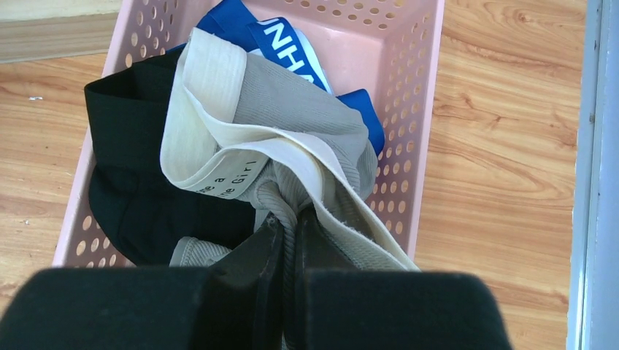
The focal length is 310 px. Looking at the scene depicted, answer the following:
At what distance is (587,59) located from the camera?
0.38 metres

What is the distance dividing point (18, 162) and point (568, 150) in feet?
1.71

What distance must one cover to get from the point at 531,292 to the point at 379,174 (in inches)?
8.28

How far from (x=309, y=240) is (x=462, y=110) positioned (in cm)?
28.5

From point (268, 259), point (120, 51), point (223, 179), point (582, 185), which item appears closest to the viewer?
point (268, 259)

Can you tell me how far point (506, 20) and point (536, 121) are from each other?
4.57 inches

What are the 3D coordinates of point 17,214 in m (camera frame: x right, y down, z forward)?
(-0.223, 0.032, 0.239)

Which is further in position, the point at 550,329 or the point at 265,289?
the point at 550,329

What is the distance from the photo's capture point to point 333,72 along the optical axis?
29.6cm

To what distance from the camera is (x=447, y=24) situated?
32.7 cm

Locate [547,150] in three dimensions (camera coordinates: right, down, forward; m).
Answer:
(0.260, -0.025, 0.335)

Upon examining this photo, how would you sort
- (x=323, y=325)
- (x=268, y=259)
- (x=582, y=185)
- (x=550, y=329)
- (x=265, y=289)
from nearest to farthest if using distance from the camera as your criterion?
(x=323, y=325), (x=265, y=289), (x=268, y=259), (x=550, y=329), (x=582, y=185)

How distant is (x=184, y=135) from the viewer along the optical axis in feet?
0.50

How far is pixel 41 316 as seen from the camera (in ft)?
0.10

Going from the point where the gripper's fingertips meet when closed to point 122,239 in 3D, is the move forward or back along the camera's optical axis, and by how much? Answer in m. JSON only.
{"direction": "forward", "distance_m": 0.026}

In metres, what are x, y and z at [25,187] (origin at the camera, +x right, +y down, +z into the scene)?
(-0.219, 0.011, 0.242)

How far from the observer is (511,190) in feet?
1.06

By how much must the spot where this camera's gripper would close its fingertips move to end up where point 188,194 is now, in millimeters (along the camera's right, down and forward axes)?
(-61, -8, 29)

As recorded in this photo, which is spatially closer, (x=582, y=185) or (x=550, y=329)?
(x=550, y=329)

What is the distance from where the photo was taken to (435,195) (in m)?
0.30

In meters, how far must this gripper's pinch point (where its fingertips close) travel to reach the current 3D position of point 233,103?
0.06

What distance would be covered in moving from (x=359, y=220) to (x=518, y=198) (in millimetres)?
281

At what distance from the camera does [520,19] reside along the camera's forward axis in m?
0.34

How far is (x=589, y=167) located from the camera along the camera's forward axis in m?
0.38

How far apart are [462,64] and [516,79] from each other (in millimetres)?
66

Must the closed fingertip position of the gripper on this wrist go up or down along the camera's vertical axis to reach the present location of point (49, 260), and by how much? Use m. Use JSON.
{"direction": "down", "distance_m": 0.048}

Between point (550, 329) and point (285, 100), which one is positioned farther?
point (550, 329)
